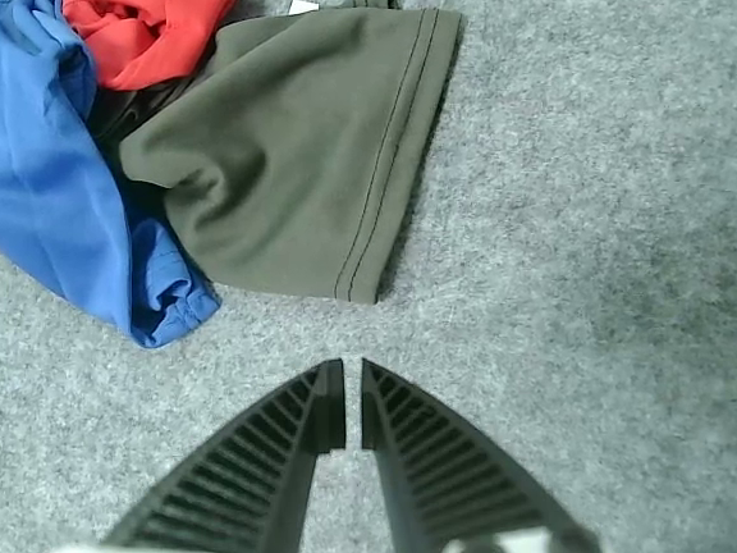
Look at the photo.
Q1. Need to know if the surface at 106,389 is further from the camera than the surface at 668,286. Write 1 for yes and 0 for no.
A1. 1

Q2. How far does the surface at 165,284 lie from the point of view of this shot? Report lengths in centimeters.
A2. Estimated at 28.1 centimeters.

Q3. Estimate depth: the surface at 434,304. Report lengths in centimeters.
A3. Close to 25.7 centimeters.

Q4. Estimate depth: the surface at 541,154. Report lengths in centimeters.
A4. Roughly 25.2 centimeters.

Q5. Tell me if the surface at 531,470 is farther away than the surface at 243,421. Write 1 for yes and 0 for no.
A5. 1

